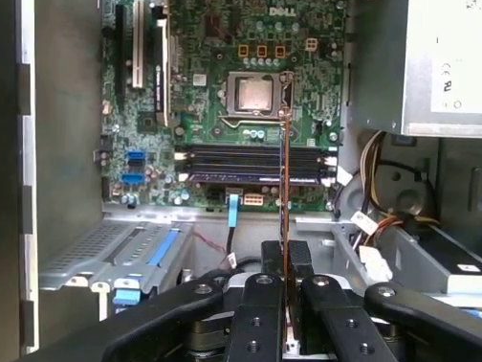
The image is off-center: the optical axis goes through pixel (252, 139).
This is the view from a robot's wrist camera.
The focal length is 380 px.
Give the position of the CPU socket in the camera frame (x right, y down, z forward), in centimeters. [0.3, -4.3, 37.9]
